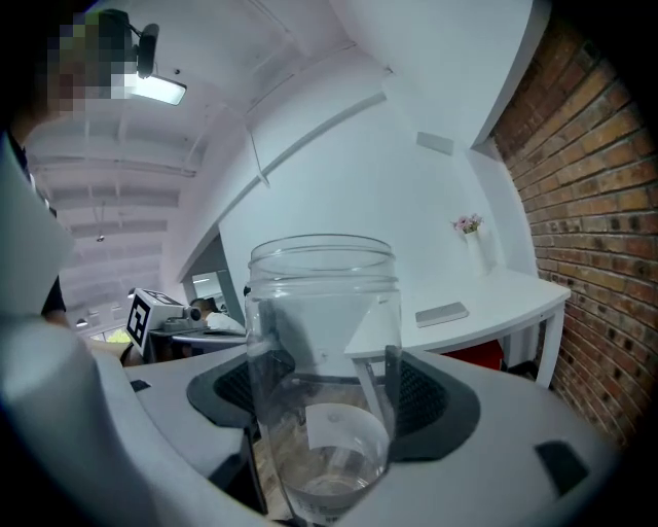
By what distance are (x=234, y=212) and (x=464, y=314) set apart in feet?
6.915

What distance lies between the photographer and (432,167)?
0.754 meters

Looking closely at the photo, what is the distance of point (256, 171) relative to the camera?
1294mm

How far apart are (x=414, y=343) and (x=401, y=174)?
94.1 cm

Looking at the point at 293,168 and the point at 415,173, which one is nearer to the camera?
the point at 415,173

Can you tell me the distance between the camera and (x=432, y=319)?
456 millimetres

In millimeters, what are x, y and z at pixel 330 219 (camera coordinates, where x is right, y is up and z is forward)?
(9, 335, 1097)

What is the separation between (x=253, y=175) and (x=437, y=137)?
1.542 meters

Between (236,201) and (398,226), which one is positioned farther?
(236,201)

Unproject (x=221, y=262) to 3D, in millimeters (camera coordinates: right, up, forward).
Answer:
(-2988, 84, 3810)

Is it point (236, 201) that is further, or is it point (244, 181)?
point (236, 201)

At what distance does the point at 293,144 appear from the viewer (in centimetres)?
108.9

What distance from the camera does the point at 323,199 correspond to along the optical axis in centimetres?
110.0

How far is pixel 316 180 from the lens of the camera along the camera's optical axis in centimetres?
110.6

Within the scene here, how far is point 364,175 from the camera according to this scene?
0.947 meters

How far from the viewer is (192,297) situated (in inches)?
158.27

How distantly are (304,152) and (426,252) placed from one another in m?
1.196
